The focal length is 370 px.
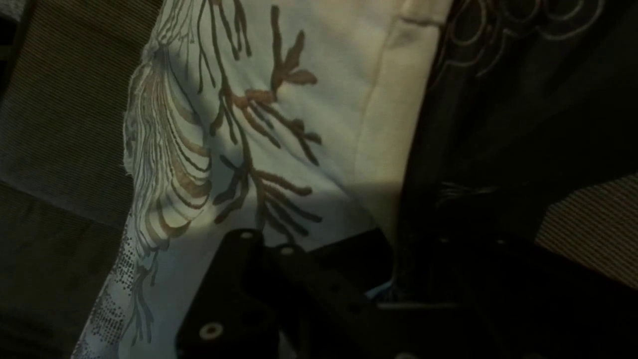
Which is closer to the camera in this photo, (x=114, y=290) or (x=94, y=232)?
(x=114, y=290)

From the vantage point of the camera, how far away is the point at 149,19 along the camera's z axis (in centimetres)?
60.5

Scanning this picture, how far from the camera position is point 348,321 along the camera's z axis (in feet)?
0.269

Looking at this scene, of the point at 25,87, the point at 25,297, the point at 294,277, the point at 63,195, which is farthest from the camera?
the point at 25,297

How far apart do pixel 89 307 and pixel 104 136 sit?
410 mm

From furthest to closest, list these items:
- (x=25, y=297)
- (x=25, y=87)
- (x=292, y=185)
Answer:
(x=25, y=297) > (x=25, y=87) > (x=292, y=185)

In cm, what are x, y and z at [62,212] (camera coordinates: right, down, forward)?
(-50.8, 5.9, 71.6)

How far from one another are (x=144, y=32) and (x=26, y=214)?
427 millimetres

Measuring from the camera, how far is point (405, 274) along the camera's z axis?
100 mm

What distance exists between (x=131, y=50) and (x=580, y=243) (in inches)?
27.39

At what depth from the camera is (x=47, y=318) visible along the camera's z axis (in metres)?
0.806

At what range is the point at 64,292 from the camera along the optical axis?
78.7 centimetres

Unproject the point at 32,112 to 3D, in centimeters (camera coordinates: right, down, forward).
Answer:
(-49.5, -11.8, 62.7)

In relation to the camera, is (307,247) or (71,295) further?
(71,295)

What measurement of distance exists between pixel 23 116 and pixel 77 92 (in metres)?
0.102

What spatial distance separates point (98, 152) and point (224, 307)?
0.695m

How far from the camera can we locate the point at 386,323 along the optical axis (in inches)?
3.08

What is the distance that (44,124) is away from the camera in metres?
0.635

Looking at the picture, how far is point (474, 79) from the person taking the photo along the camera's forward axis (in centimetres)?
11.2

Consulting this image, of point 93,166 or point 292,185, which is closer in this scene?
point 292,185

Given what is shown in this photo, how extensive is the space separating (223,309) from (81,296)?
889 millimetres

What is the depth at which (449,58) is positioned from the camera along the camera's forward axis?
4.46 inches

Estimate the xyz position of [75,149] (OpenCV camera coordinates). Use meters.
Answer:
(-0.442, -0.059, 0.658)
